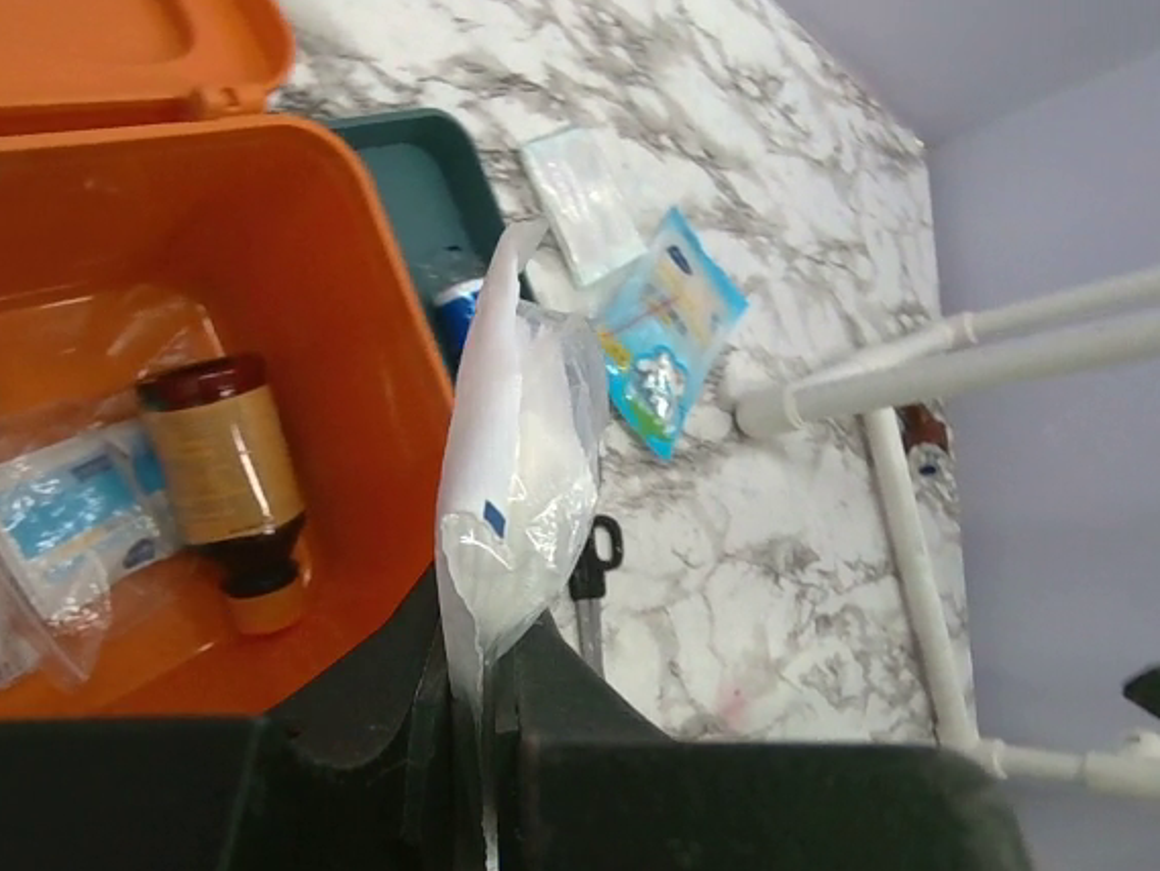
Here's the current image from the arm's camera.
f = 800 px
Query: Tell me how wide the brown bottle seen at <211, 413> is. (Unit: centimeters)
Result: 4.1 cm
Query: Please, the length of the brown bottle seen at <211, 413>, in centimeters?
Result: 10.0 cm
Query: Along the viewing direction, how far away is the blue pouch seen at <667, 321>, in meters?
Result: 0.514 m
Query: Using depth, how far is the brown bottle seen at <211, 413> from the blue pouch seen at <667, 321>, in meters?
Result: 0.330 m
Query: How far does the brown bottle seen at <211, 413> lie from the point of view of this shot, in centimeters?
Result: 26.5 cm
